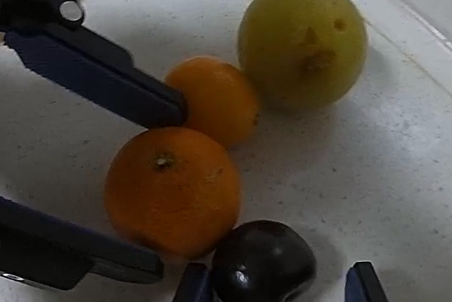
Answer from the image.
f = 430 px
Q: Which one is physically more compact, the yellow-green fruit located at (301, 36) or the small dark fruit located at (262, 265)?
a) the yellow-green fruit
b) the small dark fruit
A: b
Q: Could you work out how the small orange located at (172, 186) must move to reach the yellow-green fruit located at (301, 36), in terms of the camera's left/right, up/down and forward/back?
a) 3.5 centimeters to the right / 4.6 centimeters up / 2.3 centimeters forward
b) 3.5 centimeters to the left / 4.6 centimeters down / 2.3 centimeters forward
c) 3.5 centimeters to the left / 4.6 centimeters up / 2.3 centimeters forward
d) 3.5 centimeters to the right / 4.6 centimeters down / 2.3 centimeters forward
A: a
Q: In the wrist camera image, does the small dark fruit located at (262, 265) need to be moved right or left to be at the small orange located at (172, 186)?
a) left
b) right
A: a
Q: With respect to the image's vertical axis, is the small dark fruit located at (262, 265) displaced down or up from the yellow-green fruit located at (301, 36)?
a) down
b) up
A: a
